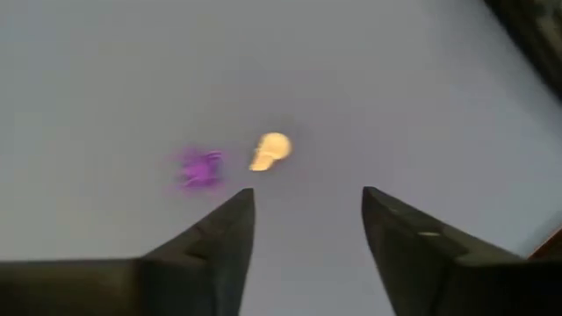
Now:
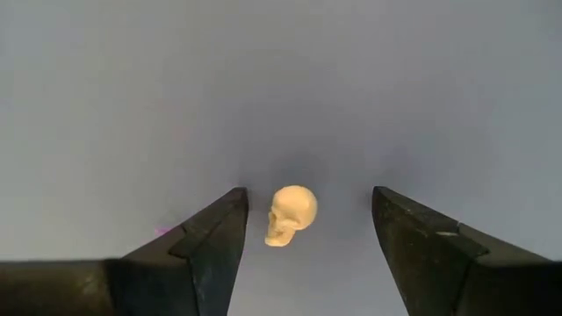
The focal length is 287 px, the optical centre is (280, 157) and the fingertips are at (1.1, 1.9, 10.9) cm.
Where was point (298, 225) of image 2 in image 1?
[276, 155]
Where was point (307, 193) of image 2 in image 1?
[285, 138]
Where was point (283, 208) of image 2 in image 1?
[266, 145]
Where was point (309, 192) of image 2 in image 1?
[286, 138]
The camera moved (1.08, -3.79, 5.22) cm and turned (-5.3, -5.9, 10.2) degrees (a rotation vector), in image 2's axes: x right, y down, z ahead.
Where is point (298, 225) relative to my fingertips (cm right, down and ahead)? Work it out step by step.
Match in image 1: (276, 155)
Lens distortion: small
Corrected for the turn = (276, 155) rotated by (5.3, 5.9, -10.2) degrees = (303, 127)
Shift in y = 127 - 225 = -98 px
Pixels from centre = 127 - 157 = -30 px
Depth = (focal length * move down - pixels from centre * move ahead) / shift = (287 * (-3.79) - (-30) * 5.22) / (-98) = (-1087.73 - (-156.6)) / (-98) = -931.13 / (-98) = 9.5 cm
Right of the camera = (x - centre x) * depth / focal length = (298 - 280) * 9.5 / 287 = 0.6 cm
Down from the camera = (y - centre y) * depth / focal length = (225 - 157) * 9.5 / 287 = 2.3 cm
From the fingertips = (right, down, depth) - fingertips = (0.6, 2.3, 9.5) - (1.1, 1.9, 10.9) = (-0.5, 0.4, -1.4) cm
Between the fingers? yes
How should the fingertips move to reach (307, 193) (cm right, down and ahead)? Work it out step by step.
Match in image 1: (285, 138)
Lens distortion: small
Corrected for the turn = (285, 138) rotated by (5.3, 5.9, -10.2) degrees = (309, 108)
Shift in y = 108 - 193 = -85 px
Pixels from centre = 108 - 157 = -49 px
Depth = (focal length * move down - pixels from centre * move ahead) / shift = (287 * (-3.79) - (-49) * 5.22) / (-85) = (-1087.73 - (-255.78)) / (-85) = -831.95 / (-85) = 9.8 cm
Right of the camera = (x - centre x) * depth / focal length = (307 - 280) * 9.8 / 287 = 0.9 cm
Down from the camera = (y - centre y) * depth / focal length = (193 - 157) * 9.8 / 287 = 1.2 cm
From the fingertips = (right, down, depth) - fingertips = (0.9, 1.2, 9.8) - (1.1, 1.9, 10.9) = (-0.2, -0.7, -1.1) cm
Between the fingers? yes
